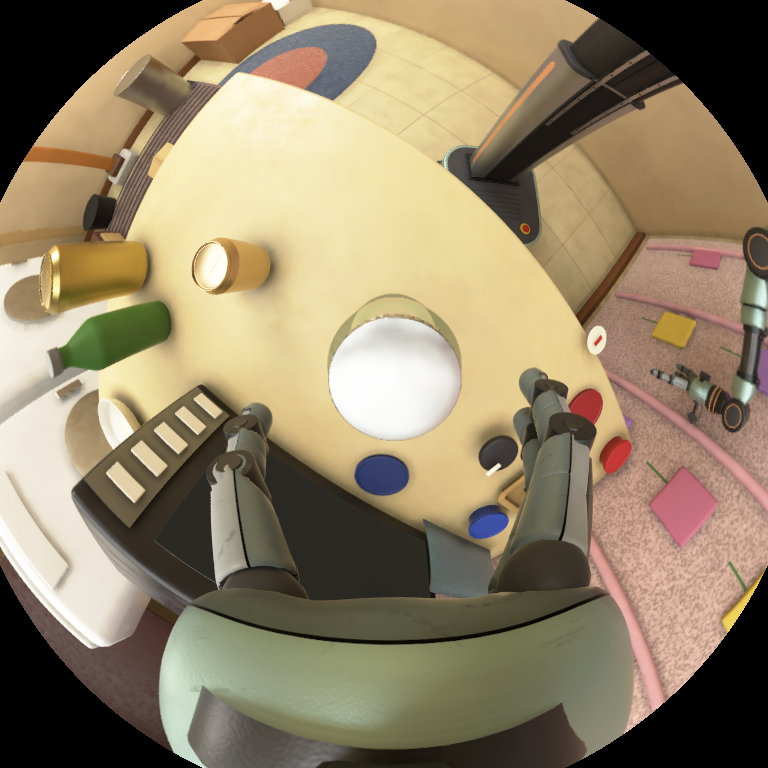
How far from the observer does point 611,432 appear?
16.44 inches

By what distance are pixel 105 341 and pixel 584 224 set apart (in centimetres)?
192.2

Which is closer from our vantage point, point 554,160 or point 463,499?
point 463,499

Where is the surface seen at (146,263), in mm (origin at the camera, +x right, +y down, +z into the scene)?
(-442, -224, 291)

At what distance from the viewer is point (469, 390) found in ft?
1.267

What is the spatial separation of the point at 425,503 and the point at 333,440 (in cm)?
23.6

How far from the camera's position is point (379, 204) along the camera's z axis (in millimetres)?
286

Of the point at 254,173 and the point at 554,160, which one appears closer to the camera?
the point at 254,173

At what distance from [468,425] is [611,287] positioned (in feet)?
4.836

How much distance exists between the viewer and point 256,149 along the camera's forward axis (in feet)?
0.790

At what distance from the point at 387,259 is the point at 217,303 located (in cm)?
27.7

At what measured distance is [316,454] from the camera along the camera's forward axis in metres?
0.442

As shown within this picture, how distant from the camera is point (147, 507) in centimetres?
18.1

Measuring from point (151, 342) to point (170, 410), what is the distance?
139mm

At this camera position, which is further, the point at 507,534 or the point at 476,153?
the point at 476,153

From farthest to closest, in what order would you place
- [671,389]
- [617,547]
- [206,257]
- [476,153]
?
[476,153] > [671,389] > [617,547] > [206,257]

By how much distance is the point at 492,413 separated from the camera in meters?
0.401

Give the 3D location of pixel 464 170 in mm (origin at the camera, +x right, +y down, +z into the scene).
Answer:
(319, -845, 730)

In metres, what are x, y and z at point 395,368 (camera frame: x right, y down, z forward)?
(0.008, -0.011, 0.186)

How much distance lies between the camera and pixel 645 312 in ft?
1.846

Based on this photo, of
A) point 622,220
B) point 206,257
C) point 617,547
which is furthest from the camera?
point 622,220

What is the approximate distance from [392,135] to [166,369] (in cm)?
57.3

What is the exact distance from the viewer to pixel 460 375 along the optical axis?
18.6cm
